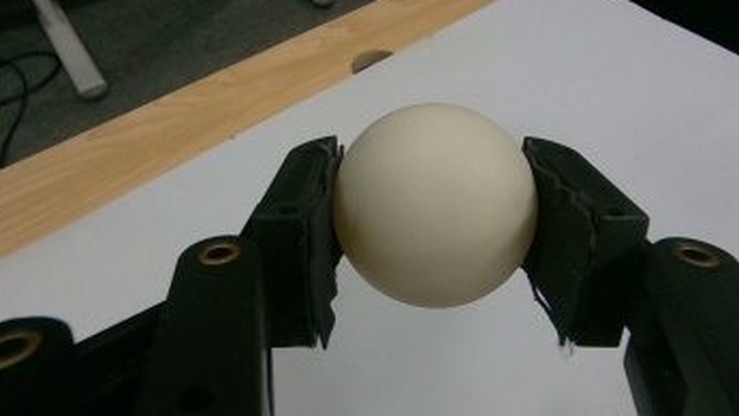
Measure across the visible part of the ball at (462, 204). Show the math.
Physical size ≈ 4.0 cm
Edge pixels: (334, 204), (537, 204)
Size in the image = 537 − 334 = 203 px
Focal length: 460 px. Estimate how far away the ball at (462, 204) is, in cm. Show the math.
Distance = focal length × physical size / size in the image = 460 × 4.0 / 203 = 9.1 cm
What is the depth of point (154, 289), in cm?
26.2
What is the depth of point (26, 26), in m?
1.415
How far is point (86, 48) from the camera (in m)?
1.365
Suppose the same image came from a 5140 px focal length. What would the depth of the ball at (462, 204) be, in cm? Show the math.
Distance = focal length × physical size / size in the image = 5140 × 4.0 / 203 = 101.3 cm
